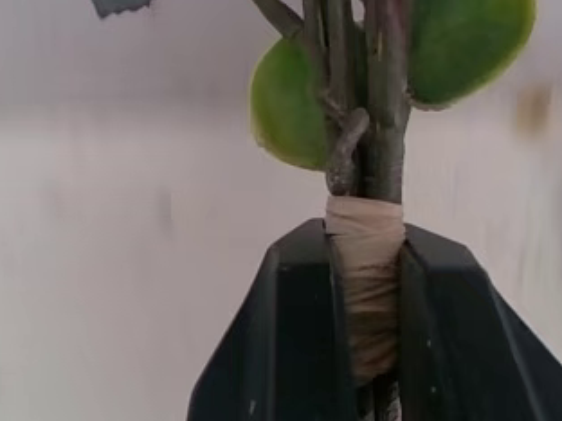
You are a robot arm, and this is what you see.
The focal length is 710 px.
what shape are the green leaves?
rounded, like ovals
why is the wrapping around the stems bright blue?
it's not blue, it's tan
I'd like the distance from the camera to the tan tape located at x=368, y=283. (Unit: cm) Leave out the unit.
8.9
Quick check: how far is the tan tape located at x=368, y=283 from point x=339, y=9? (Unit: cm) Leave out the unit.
3.9
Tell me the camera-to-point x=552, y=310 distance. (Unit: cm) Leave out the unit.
21.2
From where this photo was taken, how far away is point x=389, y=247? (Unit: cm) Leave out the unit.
9.0
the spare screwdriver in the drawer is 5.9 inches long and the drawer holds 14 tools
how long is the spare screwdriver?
5.9 inches
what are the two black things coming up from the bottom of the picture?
they're the fingers of the gripper.
